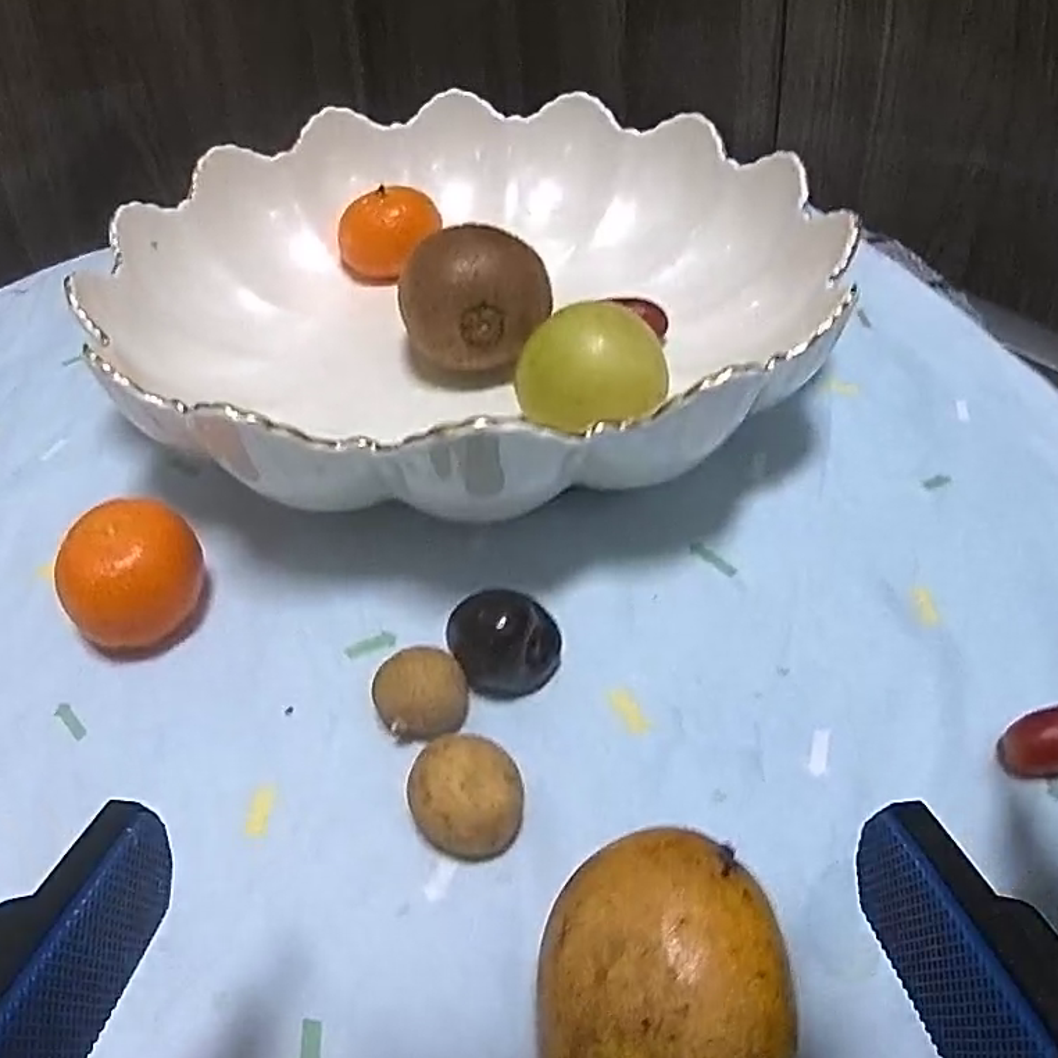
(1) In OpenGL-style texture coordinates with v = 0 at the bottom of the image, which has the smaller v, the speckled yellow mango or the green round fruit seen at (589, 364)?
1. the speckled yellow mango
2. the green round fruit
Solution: 1
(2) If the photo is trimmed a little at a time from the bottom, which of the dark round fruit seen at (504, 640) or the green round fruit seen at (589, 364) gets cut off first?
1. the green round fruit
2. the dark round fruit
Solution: 2
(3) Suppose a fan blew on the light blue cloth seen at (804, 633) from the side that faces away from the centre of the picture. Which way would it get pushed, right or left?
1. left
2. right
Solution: 1
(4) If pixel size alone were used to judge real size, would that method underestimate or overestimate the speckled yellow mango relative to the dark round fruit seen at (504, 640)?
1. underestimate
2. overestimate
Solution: 2
